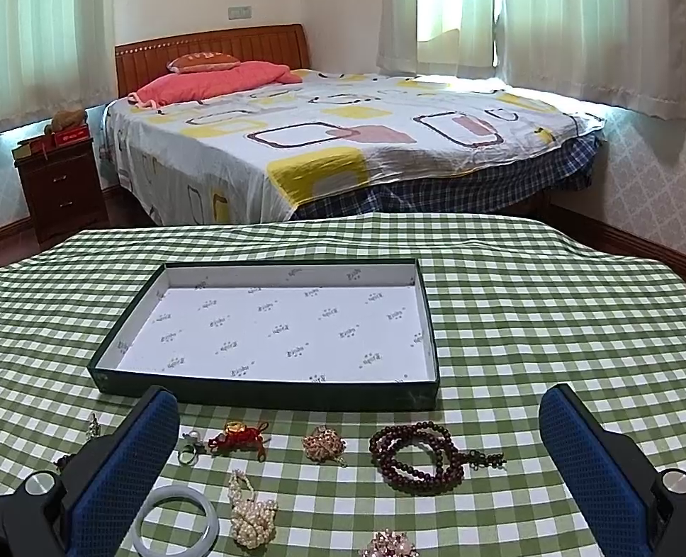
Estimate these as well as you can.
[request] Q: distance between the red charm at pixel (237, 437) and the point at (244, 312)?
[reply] 19 cm
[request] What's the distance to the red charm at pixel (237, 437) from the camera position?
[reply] 33 cm
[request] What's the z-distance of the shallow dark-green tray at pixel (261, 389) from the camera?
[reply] 36 cm
